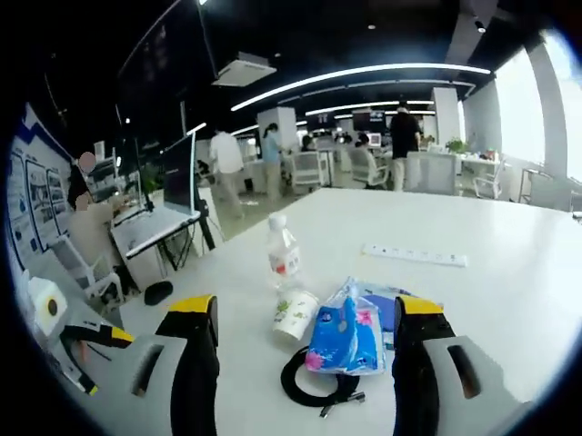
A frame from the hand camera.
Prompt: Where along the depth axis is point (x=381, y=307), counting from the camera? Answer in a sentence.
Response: Point (x=381, y=307) appears at a camera distance of 29.7 cm.

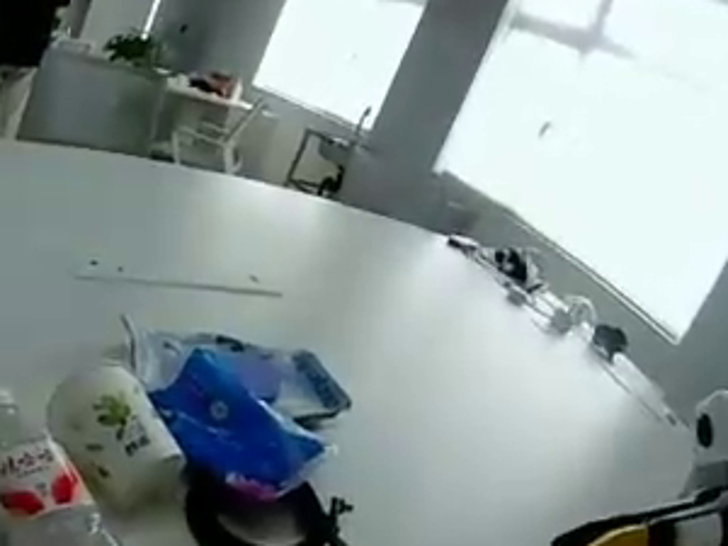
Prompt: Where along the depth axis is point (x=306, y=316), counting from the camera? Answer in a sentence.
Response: Point (x=306, y=316) appears at a camera distance of 68.7 cm.

